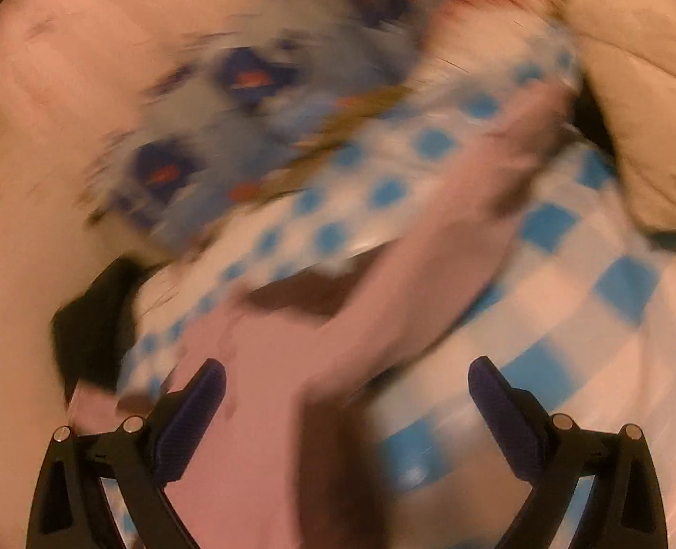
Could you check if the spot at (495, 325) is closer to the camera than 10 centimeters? no
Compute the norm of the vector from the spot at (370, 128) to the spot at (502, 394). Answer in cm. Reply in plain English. About 46.4 centimeters, straight-line.
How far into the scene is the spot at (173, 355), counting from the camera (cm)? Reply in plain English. The depth is 59.4 centimeters.
